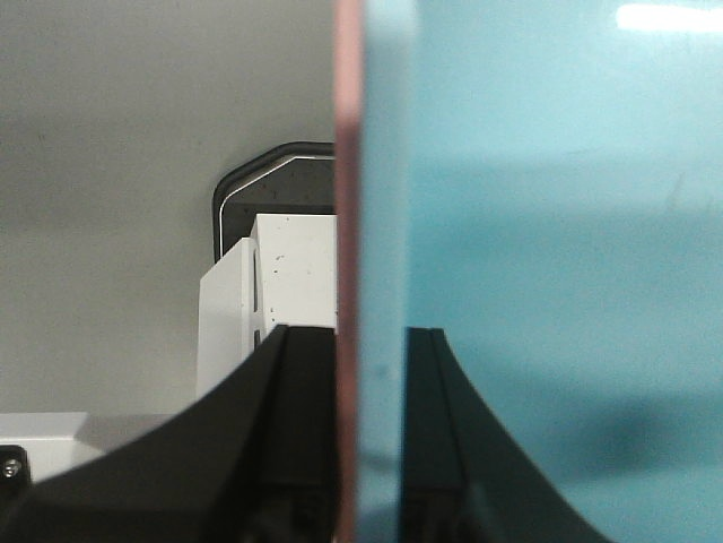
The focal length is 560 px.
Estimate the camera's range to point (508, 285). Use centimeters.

Point (508, 285) sits about 18 centimeters away.

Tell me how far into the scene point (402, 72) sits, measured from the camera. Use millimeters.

Depth: 68 millimeters.

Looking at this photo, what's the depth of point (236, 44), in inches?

The depth is 36 inches.

